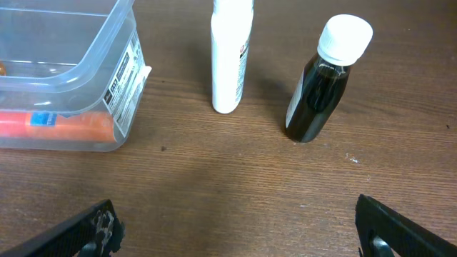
Query: Without moving the white cap at (346, 36), would the gripper need to be moved left to get in line with it? Answer in JSON.
Result: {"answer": false}
Query: In the wrist camera's frame, what's the left/right, up/down and forward/back translation from the white cap at (346, 36) to the white bottle at (230, 61)? Answer in cm. Use signs: + is right and up and forward. Answer in JSON.
Result: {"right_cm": -7.4, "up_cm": -0.5, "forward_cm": 4.1}
